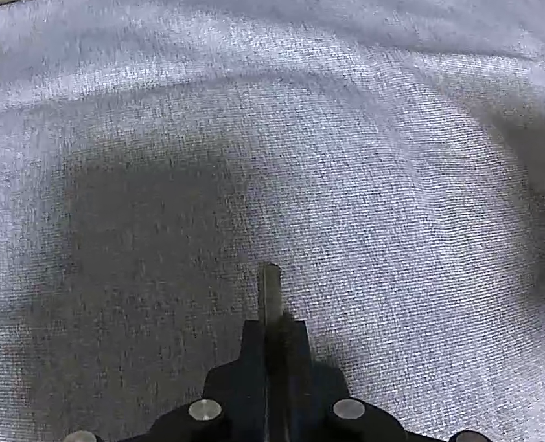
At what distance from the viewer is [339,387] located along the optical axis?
88 mm

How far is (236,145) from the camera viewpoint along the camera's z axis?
0.157 meters

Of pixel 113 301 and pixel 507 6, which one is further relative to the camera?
pixel 507 6

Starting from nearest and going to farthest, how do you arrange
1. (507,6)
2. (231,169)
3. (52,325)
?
(52,325) < (231,169) < (507,6)

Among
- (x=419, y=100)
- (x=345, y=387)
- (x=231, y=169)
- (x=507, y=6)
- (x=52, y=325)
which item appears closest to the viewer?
(x=345, y=387)

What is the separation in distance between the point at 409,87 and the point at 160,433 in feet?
0.588

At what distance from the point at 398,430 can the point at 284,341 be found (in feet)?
0.170

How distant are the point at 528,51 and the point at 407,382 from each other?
0.759ft

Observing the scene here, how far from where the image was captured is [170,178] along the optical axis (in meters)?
0.148

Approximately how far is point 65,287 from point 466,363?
150mm

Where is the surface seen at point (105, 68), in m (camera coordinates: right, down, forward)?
(-0.080, -0.074, 0.170)

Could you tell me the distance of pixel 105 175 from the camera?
147mm

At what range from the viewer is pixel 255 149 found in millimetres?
157

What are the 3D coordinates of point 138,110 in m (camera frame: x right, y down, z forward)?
(-0.058, -0.048, 0.160)

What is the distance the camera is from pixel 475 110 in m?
0.180

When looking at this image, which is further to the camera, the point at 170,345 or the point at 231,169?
the point at 231,169

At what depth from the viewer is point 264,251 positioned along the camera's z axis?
140mm

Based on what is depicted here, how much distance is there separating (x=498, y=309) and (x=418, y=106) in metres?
0.100

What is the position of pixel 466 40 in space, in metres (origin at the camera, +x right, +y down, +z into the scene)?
(0.119, -0.111, 0.205)

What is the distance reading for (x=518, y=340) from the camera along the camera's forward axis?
134 mm

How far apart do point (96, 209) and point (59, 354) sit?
55mm

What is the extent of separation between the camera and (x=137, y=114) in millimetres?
159

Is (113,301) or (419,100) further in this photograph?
(419,100)
